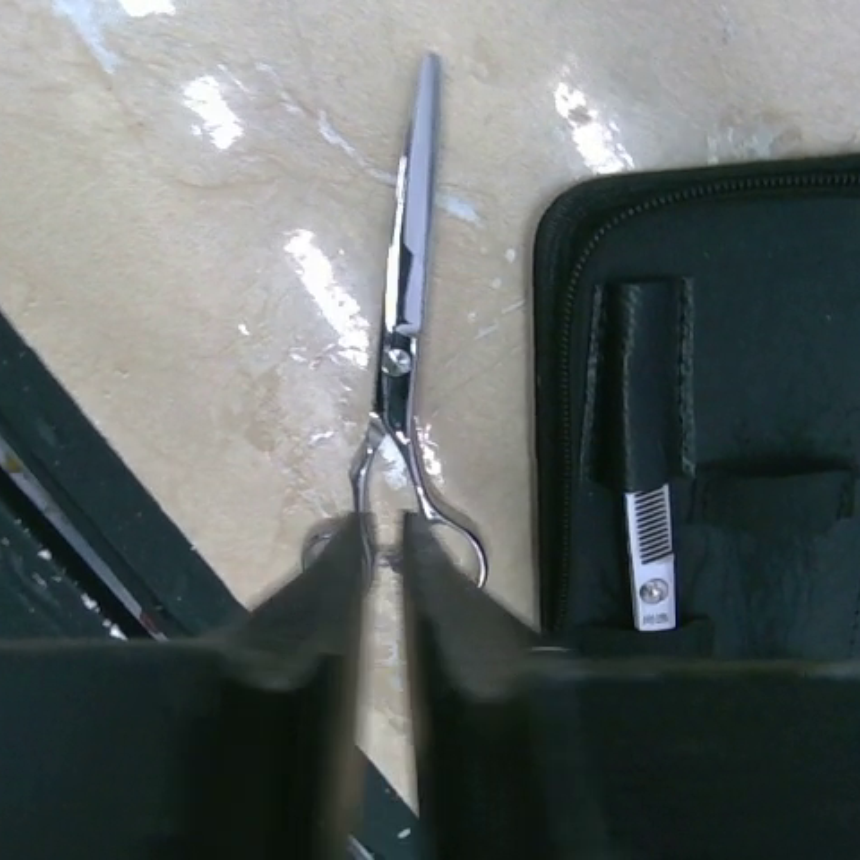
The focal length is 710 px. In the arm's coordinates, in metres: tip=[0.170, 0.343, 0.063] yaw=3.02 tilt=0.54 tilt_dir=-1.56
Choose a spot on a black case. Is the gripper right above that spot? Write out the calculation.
Black case: pixel (801, 269)
Going straight down, the gripper lands at: (399, 442)
Offset right in the picture ≈ 0.095 m
Offset up in the picture ≈ 0.050 m
Picture right, in the arm's axes = (cos(yaw), sin(yaw)) = (cos(3.02), sin(3.02)) = (-0.993, 0.121)
Picture up, in the arm's axes = (-sin(yaw), cos(yaw)) = (-0.121, -0.993)
Move = offset right × picture right + offset up × picture up = 0.095 × (-0.993, 0.121) + 0.050 × (-0.121, -0.993) = (-0.100, -0.038) m
Goal = tip + move = (0.170, 0.343) + (-0.100, -0.038) = (0.070, 0.305) m
Length of the move = √((-0.100)² + (-0.038)²) = 0.107 m
Lined up (within 0.02 m)? 0.107 ≥ 0.02, so no
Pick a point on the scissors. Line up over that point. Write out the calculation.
Scissors: pixel (393, 421)
Going straight down, the gripper lands at: (399, 442)
Offset right in the picture ≈ -0.002 m
Offset up in the picture ≈ 0.006 m
Picture right, in the arm's axes = (cos(yaw), sin(yaw)) = (cos(3.02), sin(3.02)) = (-0.993, 0.121)
Picture up, in the arm's axes = (-sin(yaw), cos(yaw)) = (-0.121, -0.993)
Move = offset right × picture right + offset up × picture up = -0.002 × (-0.993, 0.121) + 0.006 × (-0.121, -0.993) = (0.001, -0.006) m
Goal = tip + move = (0.170, 0.343) + (0.001, -0.006) = (0.171, 0.337) m
Length of the move = √(0.001² + (-0.006)²) = 0.006 m
Lined up to begin with (within 0.02 m)? 0.006 < 0.02, so yes
